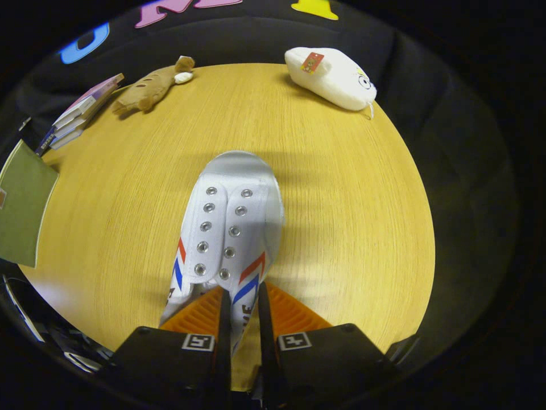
Find the distance between the brown plush toy at (152, 88) and the white shoe at (228, 228). Report lengths in cm. Reply in plain English.
=> From the brown plush toy at (152, 88) to the white shoe at (228, 228) it is 38.9 cm.
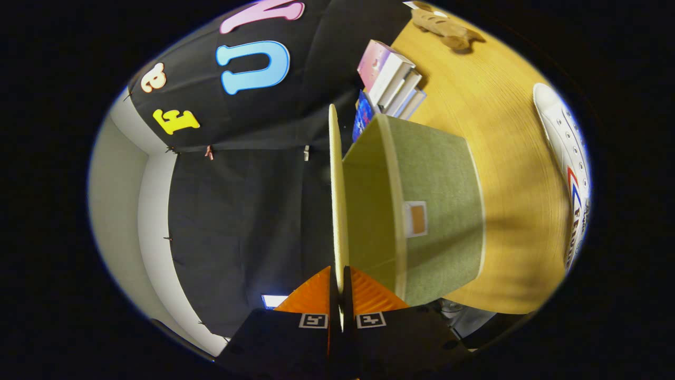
Find the distance between the green fabric storage box at (437, 211) and the blue book at (363, 113). Report lengths in cm. Reply in plain English.
=> From the green fabric storage box at (437, 211) to the blue book at (363, 113) it is 45.1 cm.
